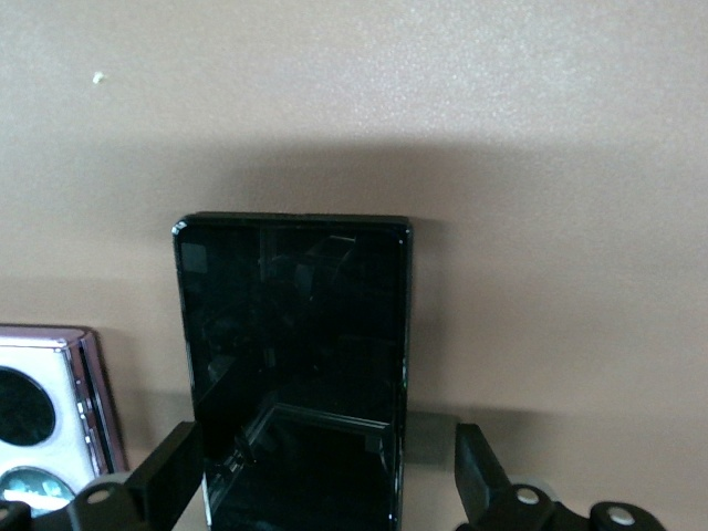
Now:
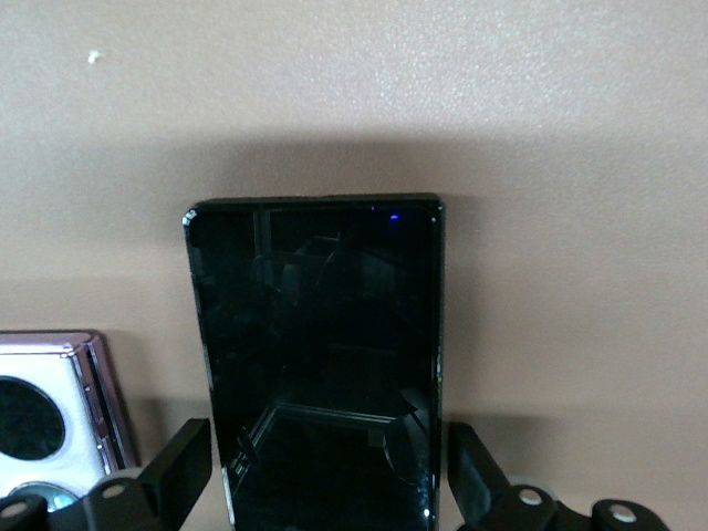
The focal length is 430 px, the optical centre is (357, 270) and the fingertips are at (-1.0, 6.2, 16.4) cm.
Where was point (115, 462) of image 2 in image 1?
[101, 453]
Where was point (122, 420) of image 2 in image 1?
[110, 412]
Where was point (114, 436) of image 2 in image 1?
[101, 427]
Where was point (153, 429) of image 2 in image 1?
[139, 421]
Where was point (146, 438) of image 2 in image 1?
[132, 429]
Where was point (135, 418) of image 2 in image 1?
[122, 410]
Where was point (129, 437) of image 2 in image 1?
[116, 428]
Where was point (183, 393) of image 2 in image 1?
[168, 390]
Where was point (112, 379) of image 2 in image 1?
[102, 374]
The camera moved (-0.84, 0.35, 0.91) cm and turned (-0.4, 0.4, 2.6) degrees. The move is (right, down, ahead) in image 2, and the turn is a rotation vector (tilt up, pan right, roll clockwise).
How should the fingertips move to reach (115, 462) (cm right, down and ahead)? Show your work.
Match in image 1: (101, 453)
Lens distortion: small
Corrected for the turn = (101, 453) rotated by (0.4, -0.4, -2.6) degrees = (106, 462)
Shift in x = 106 - 115 = -9 px, too small to triangulate
Depth by eye ≈ 14.6 cm
Right of the camera = (x - centre x) · depth / focal length = (115 - 357) · 14.6 / 430 = -8.2 cm
Down from the camera = (y - centre y) · depth / focal length = (462 - 270) · 14.6 / 430 = 6.5 cm
Offset = (right, down, depth) - fingertips = (-8.2, 6.5, 14.6) - (-1.0, 6.2, 16.4) = (-7.2, 0.3, -1.8) cm
Between the fingers? no
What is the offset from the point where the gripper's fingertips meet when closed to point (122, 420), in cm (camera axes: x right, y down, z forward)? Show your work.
Match in image 1: (110, 412)
Lens distortion: small
Corrected for the turn = (110, 412) rotated by (0.4, -0.4, -2.6) degrees = (113, 420)
Shift in x = 113 - 122 = -9 px, too small to triangulate
Depth by eye ≈ 14.9 cm
Right of the camera = (x - centre x) · depth / focal length = (122 - 357) · 14.9 / 430 = -8.1 cm
Down from the camera = (y - centre y) · depth / focal length = (420 - 270) · 14.9 / 430 = 5.2 cm
Offset = (right, down, depth) - fingertips = (-8.1, 5.2, 14.9) - (-1.0, 6.2, 16.4) = (-7.1, -1.0, -1.5) cm
Between the fingers? no
